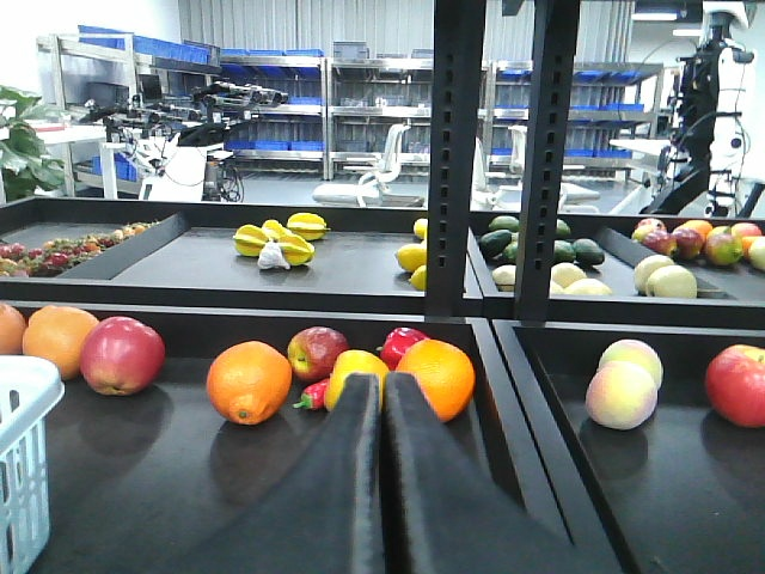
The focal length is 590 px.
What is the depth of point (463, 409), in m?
0.678
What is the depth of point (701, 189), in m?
2.349
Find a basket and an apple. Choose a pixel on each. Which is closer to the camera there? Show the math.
Basket: at (30, 383), depth: about 47.1 cm
Apple: at (123, 352), depth: about 70.2 cm
Compare the depths: 47.1 < 70.2
Closer to the camera: basket
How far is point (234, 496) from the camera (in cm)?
55.7
